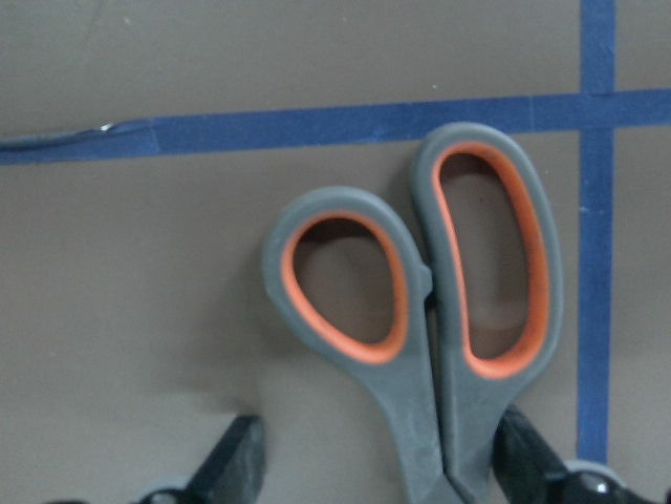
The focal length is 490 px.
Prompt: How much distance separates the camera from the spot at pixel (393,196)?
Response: 13.5 cm

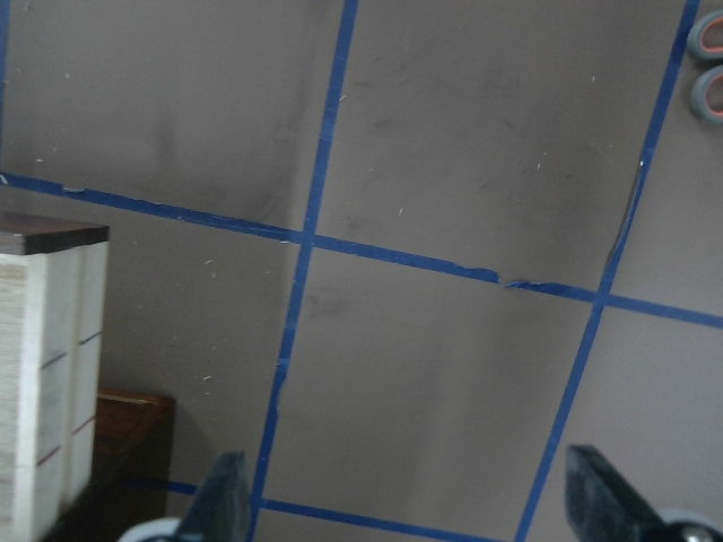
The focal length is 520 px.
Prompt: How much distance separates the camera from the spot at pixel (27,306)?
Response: 24.5 cm

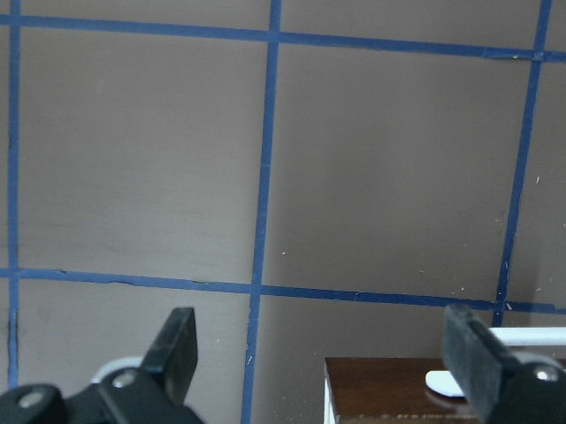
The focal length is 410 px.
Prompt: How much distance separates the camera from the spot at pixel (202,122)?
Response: 38.5 cm

